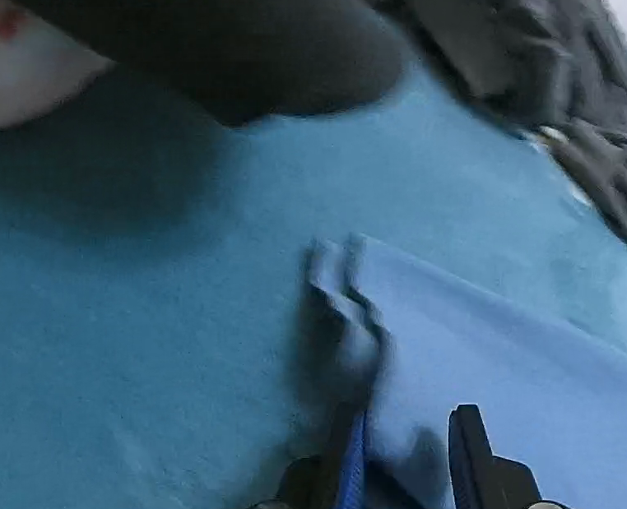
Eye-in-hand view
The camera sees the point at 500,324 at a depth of 7.6 inches.
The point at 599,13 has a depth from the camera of 14.6 inches.
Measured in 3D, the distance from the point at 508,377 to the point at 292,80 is 5.3 inches.
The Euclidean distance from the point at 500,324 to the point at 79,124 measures 6.9 inches.
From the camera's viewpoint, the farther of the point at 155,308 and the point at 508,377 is the point at 508,377.
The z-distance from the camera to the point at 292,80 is 4.3 inches.
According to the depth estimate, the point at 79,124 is 6.2 inches from the camera.
